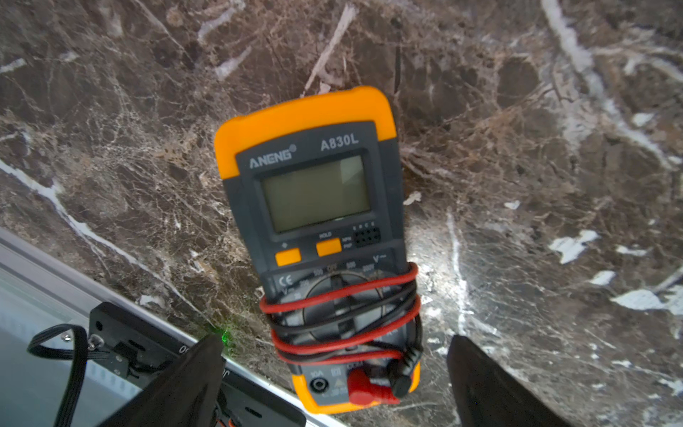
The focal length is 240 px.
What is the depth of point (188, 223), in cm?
15.8
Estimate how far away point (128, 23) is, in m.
0.120
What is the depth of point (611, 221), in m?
0.111
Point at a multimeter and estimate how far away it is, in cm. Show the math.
Position in the image: (309, 159)
Edge pixels: (255, 268), (403, 240)
Span in the image = sqrt((403 - 255)^2 + (268 - 240)^2) = 151 px
Actual span: about 6.2 cm
Distance = focal length * actual span / span in the image = 240 * 6.2 / 151 = 9.9 cm
